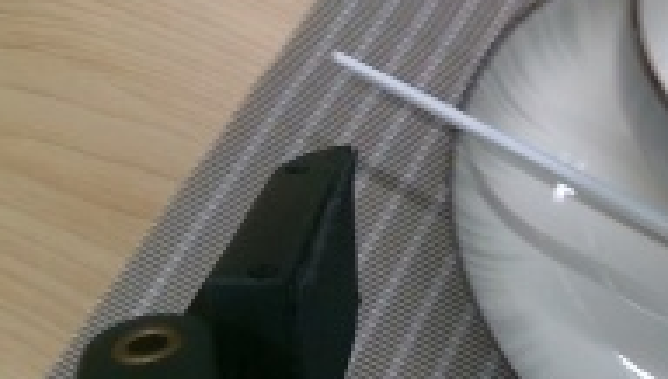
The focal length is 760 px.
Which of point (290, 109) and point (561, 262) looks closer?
point (561, 262)

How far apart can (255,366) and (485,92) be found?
17.6 cm

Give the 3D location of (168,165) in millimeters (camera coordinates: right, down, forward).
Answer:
(-53, -8, 262)

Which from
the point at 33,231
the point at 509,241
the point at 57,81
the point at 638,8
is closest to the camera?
the point at 638,8

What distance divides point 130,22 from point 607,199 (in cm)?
18.0

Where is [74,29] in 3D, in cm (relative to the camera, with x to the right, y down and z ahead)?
(-9.1, -5.8, 28.5)

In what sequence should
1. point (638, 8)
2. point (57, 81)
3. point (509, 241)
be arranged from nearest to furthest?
point (638, 8), point (509, 241), point (57, 81)

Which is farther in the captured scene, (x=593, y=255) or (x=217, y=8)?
(x=217, y=8)

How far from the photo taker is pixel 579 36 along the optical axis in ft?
0.81

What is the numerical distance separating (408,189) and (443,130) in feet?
0.08

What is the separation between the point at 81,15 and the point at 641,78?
0.20 m

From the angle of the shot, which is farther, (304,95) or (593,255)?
(304,95)

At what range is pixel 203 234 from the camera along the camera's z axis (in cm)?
25.1

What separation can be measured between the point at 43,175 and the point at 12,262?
1.16 inches

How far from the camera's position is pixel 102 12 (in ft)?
0.94

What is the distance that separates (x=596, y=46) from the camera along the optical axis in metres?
0.25

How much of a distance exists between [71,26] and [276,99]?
0.08 m

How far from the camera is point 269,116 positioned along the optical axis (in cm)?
26.6

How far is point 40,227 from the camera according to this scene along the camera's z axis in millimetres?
257

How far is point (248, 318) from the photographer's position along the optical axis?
0.07m

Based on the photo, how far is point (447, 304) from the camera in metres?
0.24

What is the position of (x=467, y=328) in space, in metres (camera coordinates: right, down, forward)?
(0.042, 0.043, 0.233)

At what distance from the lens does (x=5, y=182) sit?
0.864 ft
